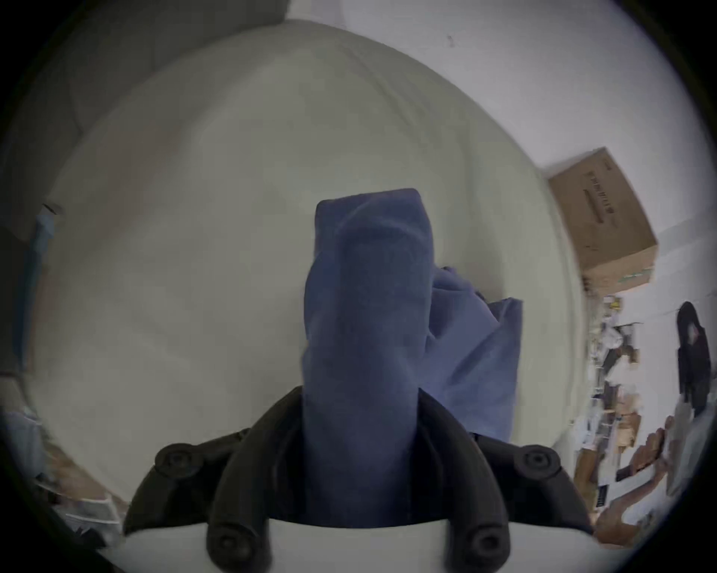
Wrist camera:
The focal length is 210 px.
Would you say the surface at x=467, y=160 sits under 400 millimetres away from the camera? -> yep
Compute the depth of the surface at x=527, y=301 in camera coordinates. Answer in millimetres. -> 255 millimetres
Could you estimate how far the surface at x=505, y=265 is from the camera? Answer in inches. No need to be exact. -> 9 inches
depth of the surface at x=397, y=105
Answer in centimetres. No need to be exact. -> 22 centimetres
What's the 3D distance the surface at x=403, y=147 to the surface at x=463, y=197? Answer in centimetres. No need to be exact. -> 9 centimetres
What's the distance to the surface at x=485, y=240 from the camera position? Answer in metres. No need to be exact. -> 0.23 metres
